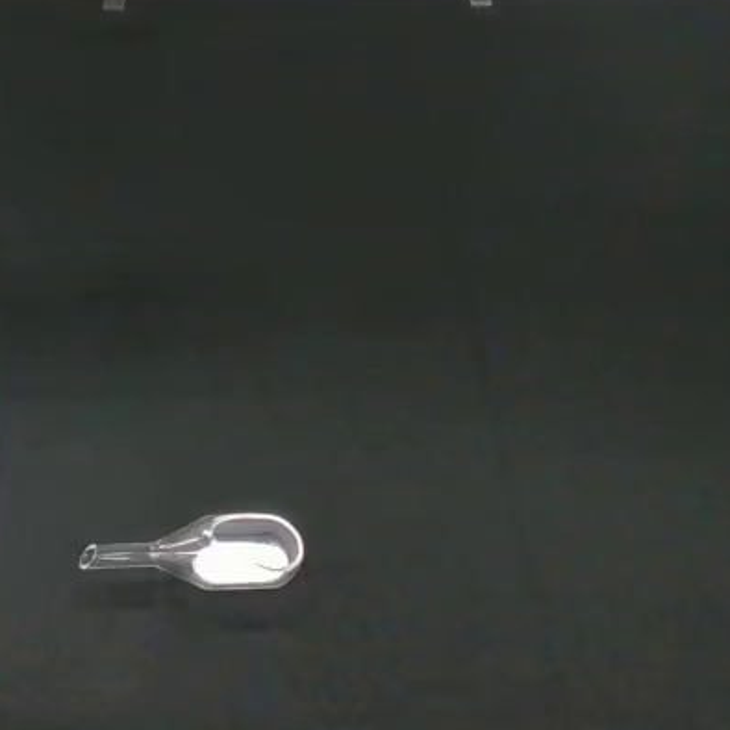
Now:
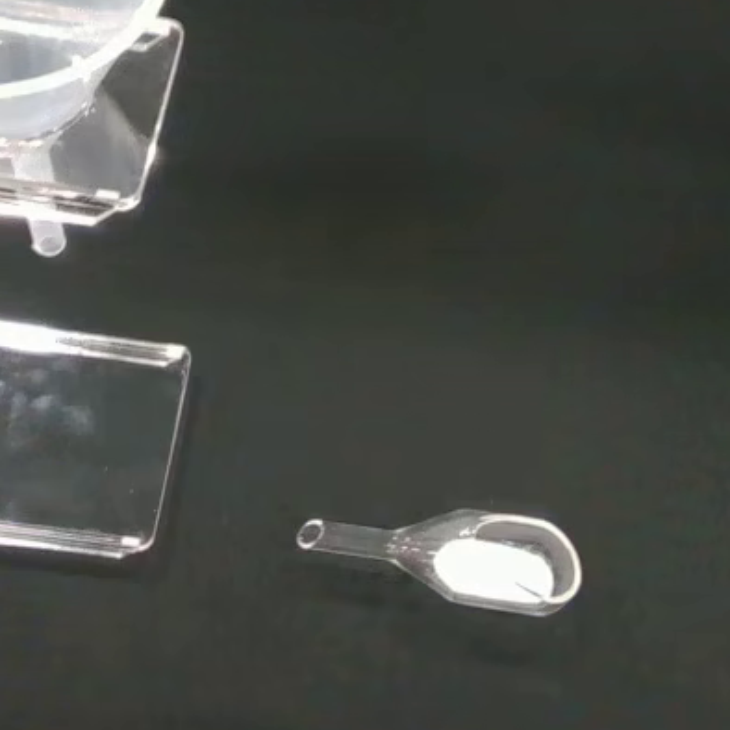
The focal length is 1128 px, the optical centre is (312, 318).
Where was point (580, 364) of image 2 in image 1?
[307, 401]
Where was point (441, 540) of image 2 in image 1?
[188, 541]
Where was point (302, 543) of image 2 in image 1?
[82, 565]
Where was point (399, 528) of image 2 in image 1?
[158, 539]
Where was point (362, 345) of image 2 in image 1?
[131, 413]
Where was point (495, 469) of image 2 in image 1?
[241, 488]
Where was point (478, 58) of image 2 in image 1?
[219, 185]
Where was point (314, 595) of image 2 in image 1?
[96, 604]
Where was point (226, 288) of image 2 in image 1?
[17, 386]
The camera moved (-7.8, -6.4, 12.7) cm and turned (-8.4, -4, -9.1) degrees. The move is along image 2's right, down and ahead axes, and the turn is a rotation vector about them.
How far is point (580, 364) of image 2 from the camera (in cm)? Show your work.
Match in image 1: (307, 401)
Lens distortion: small
Corrected for the turn = (307, 401) rotated by (8.4, 4, 9.1) degrees = (386, 240)
Parallax in x = 386 - 580 = -194 px
Pixels from centre = 386 - 312 = 74 px
Depth = (focal length × move right - pixels from centre × move ahead) / parallax = (1128 × (-7.8) - 74 × 12.7) / (-194) = (-8798.4 - 939.8) / (-194) = -9738.2 / (-194) = 50.2 cm
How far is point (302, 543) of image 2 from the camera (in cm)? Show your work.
Match in image 1: (82, 565)
Lens distortion: small
Corrected for the turn = (82, 565) rotated by (8.4, 4, 9.1) degrees = (144, 363)
Parallax in y = 363 - 543 = -180 px
Pixels from centre = 363 - 318 = 45 px
Depth = (focal length × move down - pixels from centre × move ahead) / parallax = (1128 × (-6.4) - 45 × 12.7) / (-180) = (-7219.2 - 571.5) / (-180) = -7790.7 / (-180) = 43.3 cm
